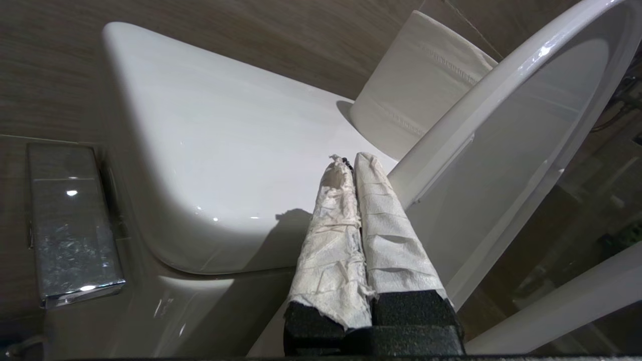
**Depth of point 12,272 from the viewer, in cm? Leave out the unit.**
39.6

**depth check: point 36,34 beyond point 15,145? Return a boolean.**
false

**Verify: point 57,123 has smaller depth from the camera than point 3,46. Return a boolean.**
false

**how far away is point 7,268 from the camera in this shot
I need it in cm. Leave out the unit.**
39.0

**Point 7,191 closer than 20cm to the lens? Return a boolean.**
false

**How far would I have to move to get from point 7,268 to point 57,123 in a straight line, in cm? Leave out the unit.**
22.1

